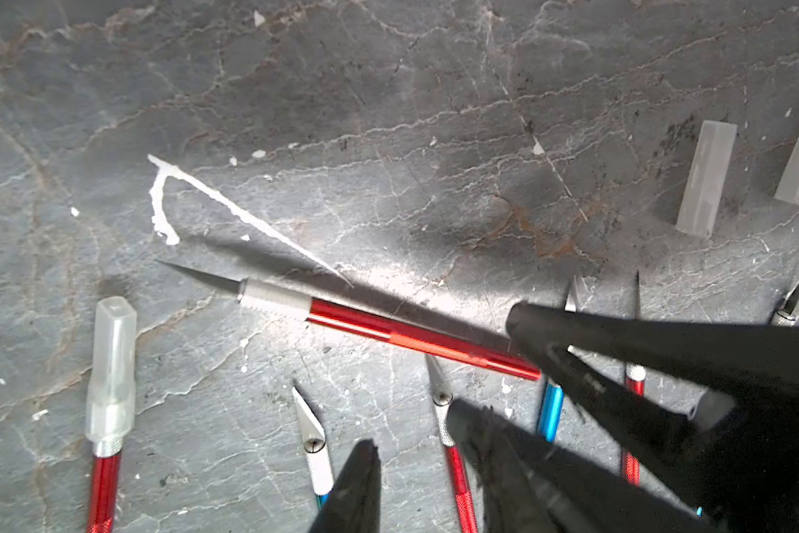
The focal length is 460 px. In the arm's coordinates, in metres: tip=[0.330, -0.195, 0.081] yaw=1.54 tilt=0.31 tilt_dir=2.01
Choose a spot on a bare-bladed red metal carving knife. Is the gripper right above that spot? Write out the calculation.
Bare-bladed red metal carving knife: pixel (388, 327)
Spot straight below the gripper: (376, 304)
Error right in the image ≈ 0.003 m
Error up in the image ≈ -0.008 m
Image right, in the arm's axes = (cos(yaw), sin(yaw)) = (cos(1.54), sin(1.54)) = (0.031, 1.000)
Image up, in the arm's axes = (-sin(yaw), cos(yaw)) = (-1.000, 0.031)
Move = error right × image right + error up × image up = 0.003 × (0.031, 1.000) + (-0.008) × (-1.000, 0.031) = (0.008, 0.003) m
New position = tip + move = (0.330, -0.195) + (0.008, 0.003) = (0.338, -0.192) m
Distance to move = √(0.008² + 0.003²) = 0.009 m
Lined up (within 0.02 m)? 0.009 < 0.02, so yes
